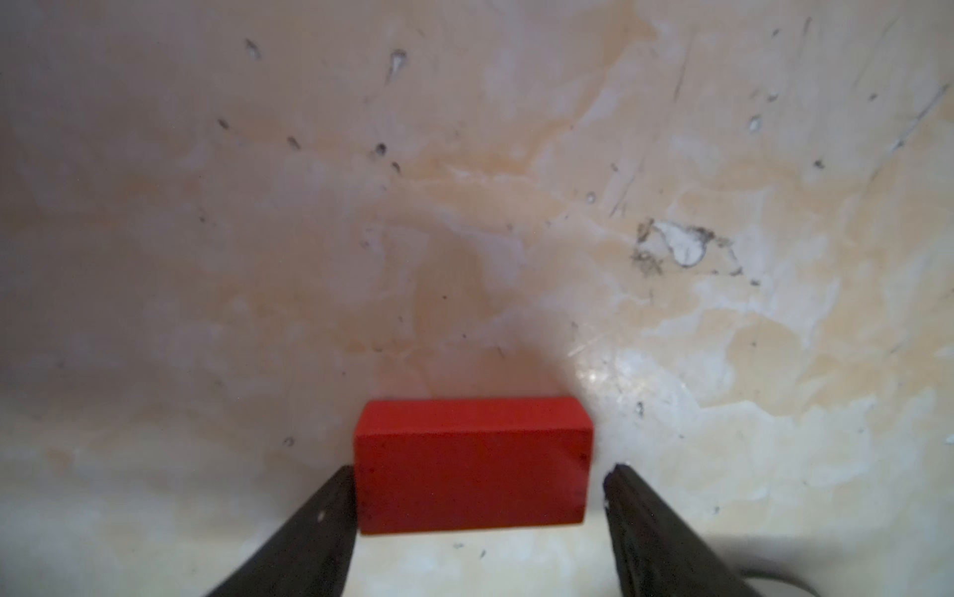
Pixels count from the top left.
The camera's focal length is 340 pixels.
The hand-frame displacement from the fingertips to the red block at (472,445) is 0.1 inches left, 0.8 inches up and 0.1 inches back.
